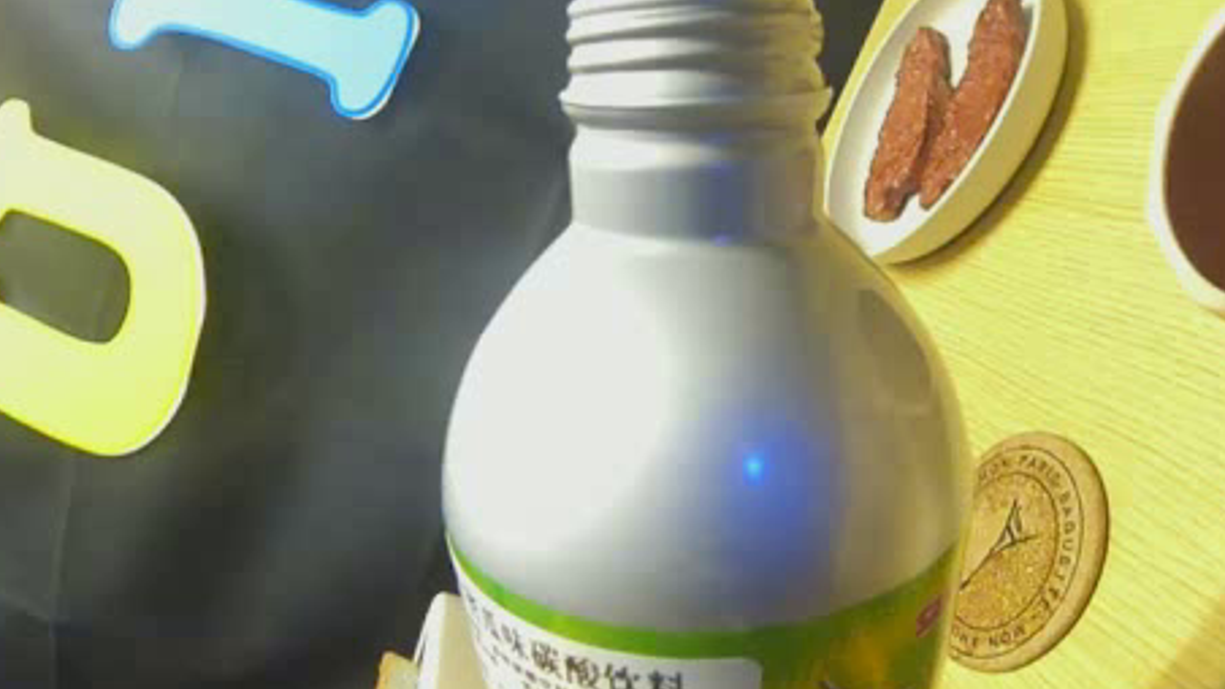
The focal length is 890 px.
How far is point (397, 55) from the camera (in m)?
0.643
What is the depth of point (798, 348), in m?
0.086
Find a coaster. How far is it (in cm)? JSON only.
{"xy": [1042, 500], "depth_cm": 33.3}
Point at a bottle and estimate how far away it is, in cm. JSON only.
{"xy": [706, 427], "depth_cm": 8.2}
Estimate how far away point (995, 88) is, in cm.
44.8
